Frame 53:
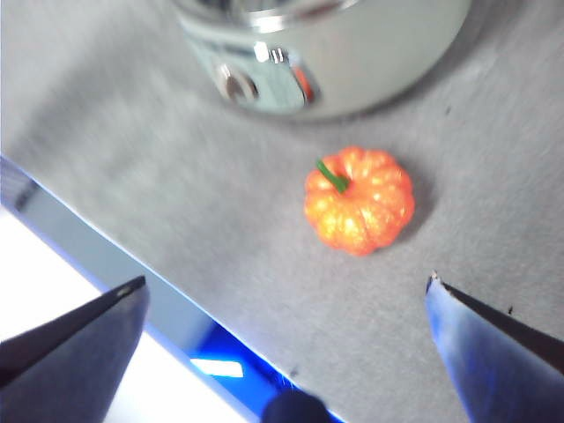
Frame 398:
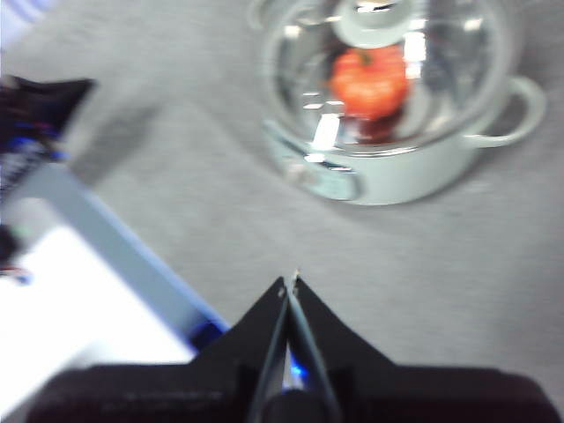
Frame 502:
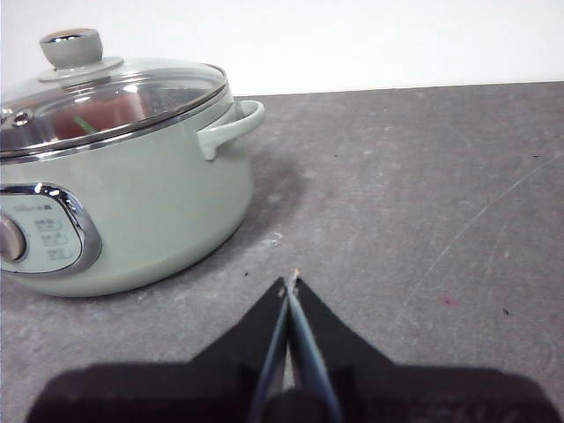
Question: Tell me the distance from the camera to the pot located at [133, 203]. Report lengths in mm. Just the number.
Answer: 283

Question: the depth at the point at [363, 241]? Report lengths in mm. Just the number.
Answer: 358

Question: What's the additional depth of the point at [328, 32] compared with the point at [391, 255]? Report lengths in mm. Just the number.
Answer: 389

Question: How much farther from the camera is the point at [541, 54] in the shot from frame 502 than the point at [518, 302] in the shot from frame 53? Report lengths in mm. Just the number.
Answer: 375

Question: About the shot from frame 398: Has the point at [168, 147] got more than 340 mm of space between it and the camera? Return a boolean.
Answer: true

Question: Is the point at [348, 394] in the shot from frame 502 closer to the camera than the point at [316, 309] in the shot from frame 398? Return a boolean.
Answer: true

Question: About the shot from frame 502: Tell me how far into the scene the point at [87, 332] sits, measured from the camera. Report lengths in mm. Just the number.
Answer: 304

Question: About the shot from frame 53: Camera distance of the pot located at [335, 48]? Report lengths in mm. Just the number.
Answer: 265

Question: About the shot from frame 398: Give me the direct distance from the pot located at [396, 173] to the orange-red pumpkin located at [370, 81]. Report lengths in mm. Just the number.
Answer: 103

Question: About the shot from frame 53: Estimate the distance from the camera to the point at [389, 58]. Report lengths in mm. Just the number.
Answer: 288

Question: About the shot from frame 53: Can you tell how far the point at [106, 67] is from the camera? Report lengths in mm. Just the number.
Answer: 492

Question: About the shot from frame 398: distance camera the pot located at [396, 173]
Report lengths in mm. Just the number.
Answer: 361

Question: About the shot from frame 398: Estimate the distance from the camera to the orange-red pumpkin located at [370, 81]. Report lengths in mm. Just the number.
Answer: 397

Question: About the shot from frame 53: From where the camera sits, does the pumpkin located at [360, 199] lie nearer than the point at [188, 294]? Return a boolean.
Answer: true

